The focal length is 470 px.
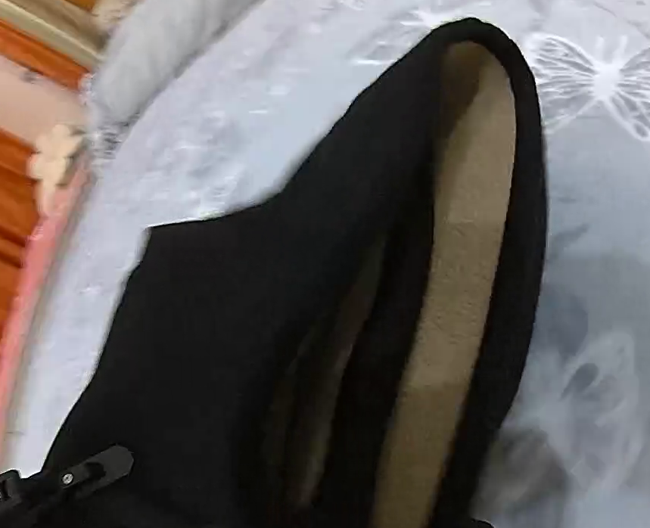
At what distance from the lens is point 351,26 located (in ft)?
1.398

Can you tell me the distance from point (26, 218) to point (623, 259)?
108.65 inches

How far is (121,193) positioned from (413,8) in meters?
0.654

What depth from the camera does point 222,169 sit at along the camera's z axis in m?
0.465

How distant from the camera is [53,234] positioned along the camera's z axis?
180.9cm

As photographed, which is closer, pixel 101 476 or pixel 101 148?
pixel 101 476

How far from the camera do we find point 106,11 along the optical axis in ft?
6.128

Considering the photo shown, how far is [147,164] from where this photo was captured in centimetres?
76.7

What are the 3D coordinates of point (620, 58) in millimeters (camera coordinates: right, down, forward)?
(142, -113, 187)

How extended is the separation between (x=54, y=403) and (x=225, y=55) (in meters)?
0.629

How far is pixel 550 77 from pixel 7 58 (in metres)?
2.372

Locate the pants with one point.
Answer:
[233, 330]

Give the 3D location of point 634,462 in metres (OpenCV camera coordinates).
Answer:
(0.095, 0.056, 0.111)

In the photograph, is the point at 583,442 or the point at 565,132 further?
the point at 565,132

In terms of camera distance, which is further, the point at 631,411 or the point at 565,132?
the point at 565,132

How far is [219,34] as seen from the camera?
95.8 centimetres

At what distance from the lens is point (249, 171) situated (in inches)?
16.10

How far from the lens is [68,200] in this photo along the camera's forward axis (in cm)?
188.7
